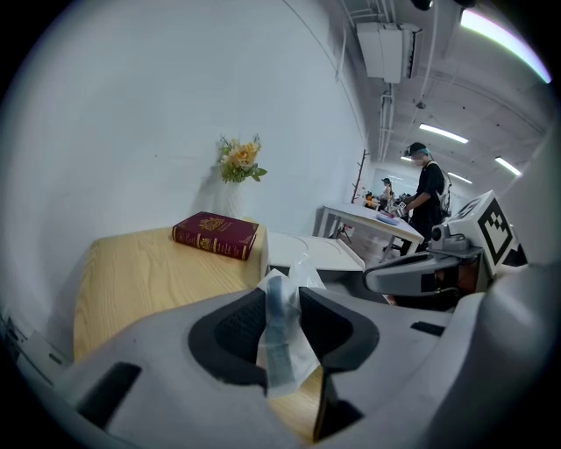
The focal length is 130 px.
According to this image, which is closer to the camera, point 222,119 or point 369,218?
point 222,119

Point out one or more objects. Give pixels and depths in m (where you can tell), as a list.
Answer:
- book [216, 234]: 0.328 m
- box lid [316, 251]: 0.320 m
- clear-wrapped packet [280, 345]

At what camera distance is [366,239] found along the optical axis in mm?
2669

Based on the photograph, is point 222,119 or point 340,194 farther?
point 340,194

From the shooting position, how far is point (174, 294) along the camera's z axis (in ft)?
0.610

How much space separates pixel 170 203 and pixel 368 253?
2695mm

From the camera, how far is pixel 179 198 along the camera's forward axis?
1.216ft

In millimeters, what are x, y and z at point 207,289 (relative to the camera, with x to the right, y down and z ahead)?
(-137, 125, 220)

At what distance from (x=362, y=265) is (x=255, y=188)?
53.5 cm

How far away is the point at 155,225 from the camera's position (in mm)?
331

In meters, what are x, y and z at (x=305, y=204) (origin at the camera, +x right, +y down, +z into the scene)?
(0.217, -0.160, 1.071)

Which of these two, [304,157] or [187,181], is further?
[304,157]

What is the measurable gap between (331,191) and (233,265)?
1.464m

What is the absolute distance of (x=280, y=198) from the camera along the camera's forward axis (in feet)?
2.595

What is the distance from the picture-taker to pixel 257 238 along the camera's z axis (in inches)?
17.65

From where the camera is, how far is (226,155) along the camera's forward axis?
1.162 ft

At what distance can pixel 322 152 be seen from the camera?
102.1cm

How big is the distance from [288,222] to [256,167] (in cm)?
59.0
